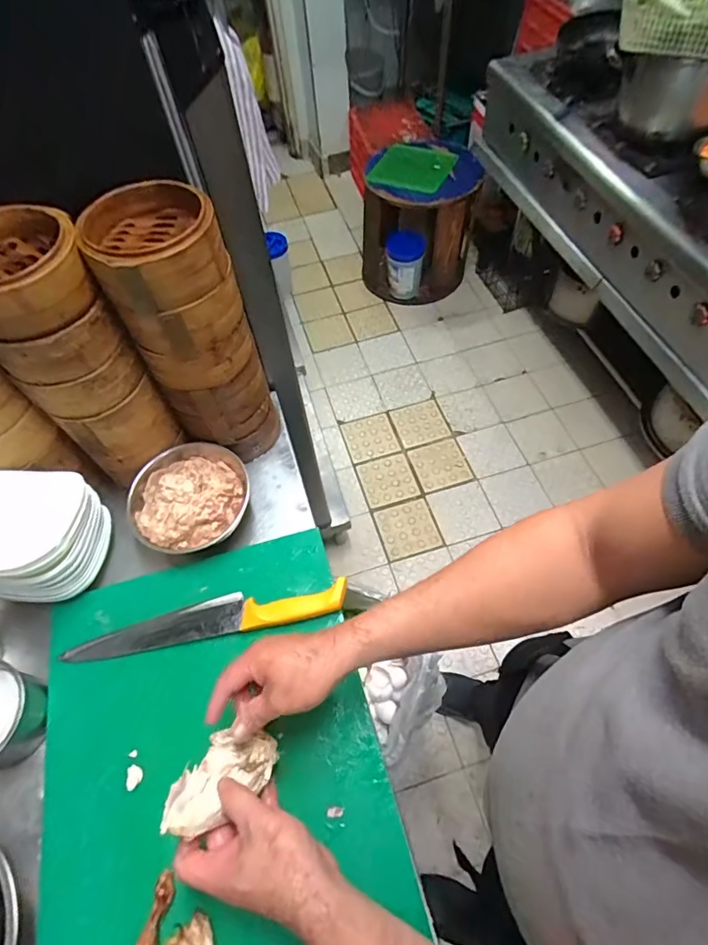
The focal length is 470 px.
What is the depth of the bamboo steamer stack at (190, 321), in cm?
63.4
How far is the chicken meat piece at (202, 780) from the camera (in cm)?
45.1
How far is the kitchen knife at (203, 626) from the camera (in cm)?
61.4
